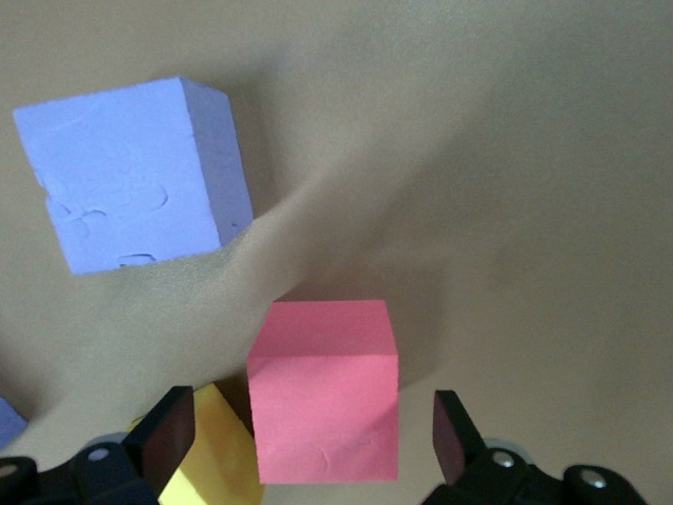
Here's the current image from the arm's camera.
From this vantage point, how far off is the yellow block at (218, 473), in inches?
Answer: 7.7
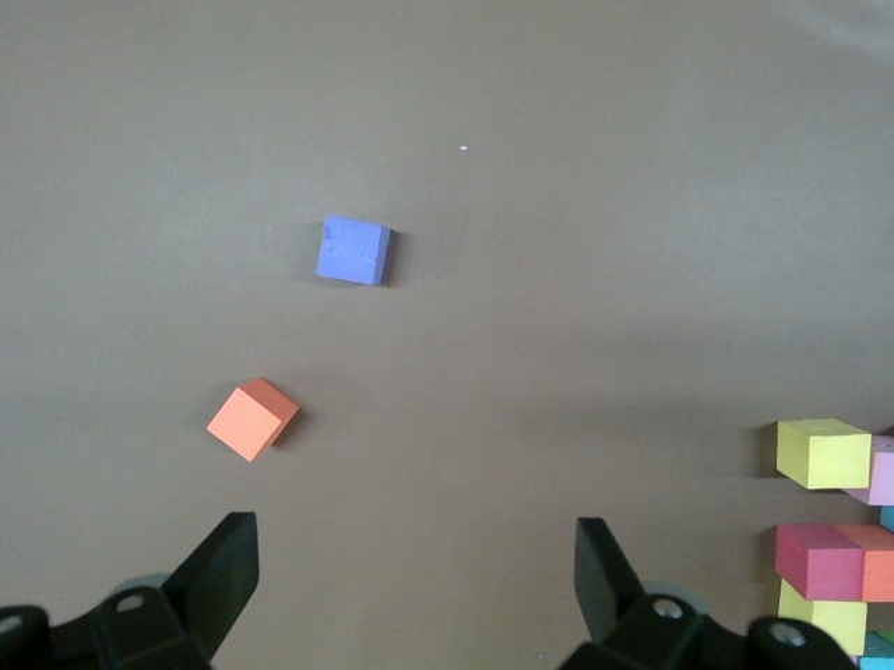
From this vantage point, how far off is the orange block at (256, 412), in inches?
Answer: 22.5
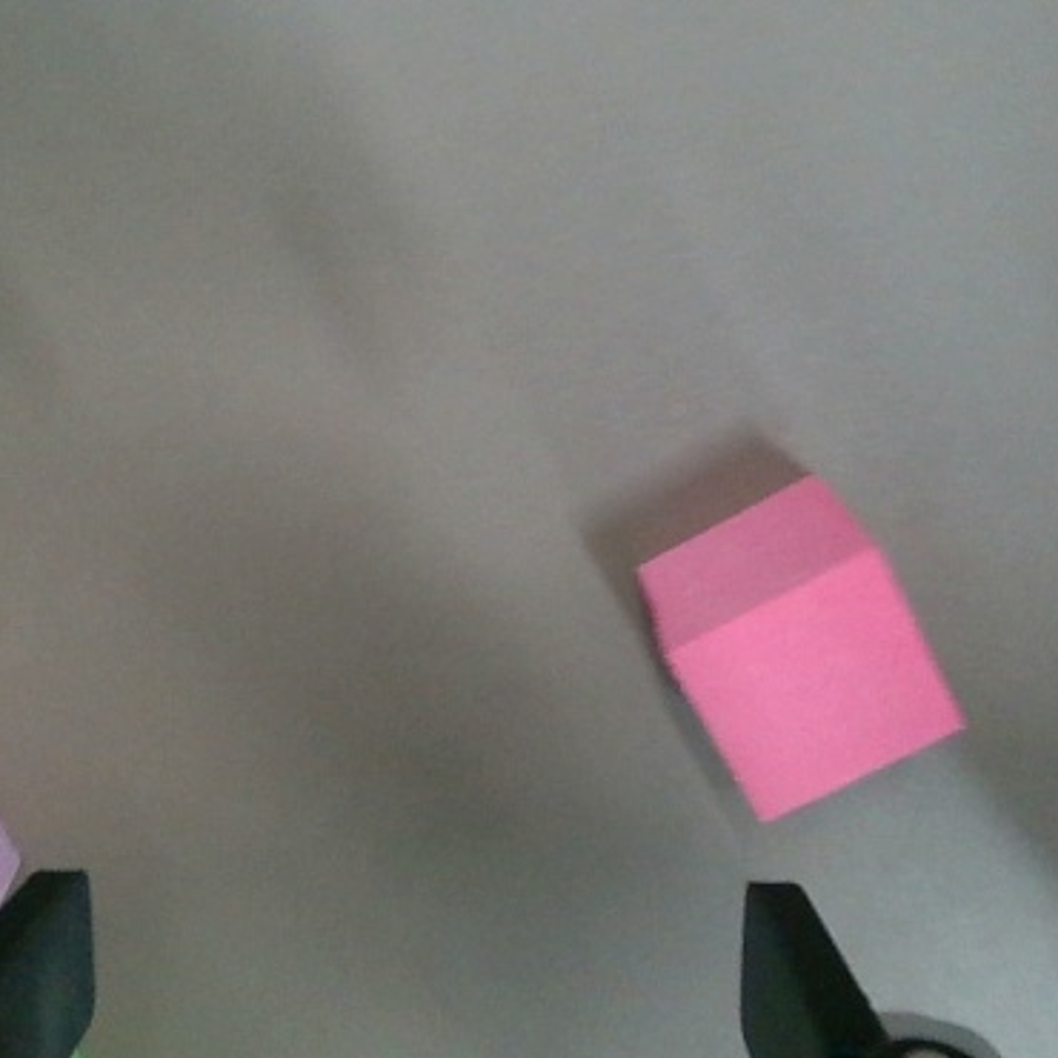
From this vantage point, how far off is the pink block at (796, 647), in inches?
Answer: 11.1
